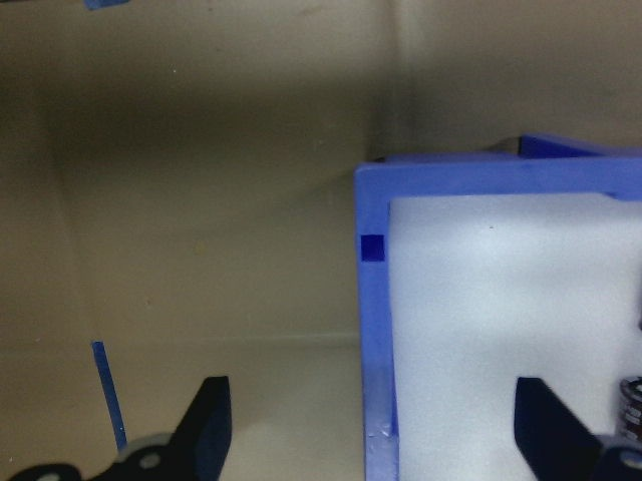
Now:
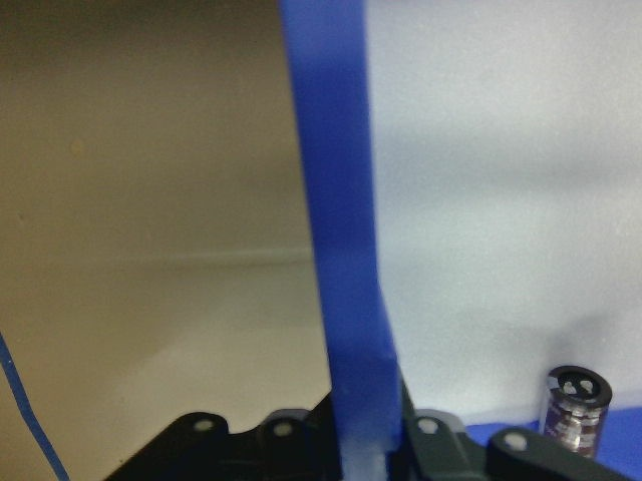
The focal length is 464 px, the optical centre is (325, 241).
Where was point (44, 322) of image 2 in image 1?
[158, 386]
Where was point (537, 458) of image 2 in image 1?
on the gripper
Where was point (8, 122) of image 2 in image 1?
[154, 216]
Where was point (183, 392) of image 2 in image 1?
[271, 462]
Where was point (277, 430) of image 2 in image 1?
on the gripper
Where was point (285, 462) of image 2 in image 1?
on the gripper
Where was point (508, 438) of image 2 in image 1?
on the gripper
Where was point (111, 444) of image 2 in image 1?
out of view
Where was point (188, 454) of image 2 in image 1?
on the gripper
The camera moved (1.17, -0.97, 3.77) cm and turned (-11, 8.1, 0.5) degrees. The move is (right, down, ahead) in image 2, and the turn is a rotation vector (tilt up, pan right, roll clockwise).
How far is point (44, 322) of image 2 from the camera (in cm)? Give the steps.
Same point in image 1: (158, 386)
Lens distortion: small
Corrected for the turn = (158, 386) rotated by (11, -8.1, -0.5) degrees = (89, 300)
Shift in x = 89 - 44 = 45 px
Pixels from centre = 89 - 325 = -236 px
Depth = (focal length * move right - pixels from centre * move ahead) / shift = (464 * 1.17 - (-236) * 3.77) / 45 = (542.88 - (-889.72)) / 45 = 1432.6 / 45 = 31.8 cm
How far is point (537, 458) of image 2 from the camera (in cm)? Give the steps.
Same point in image 1: it moves with the camera, so can't triangulate
Depth by eye ≈ 9.9 cm
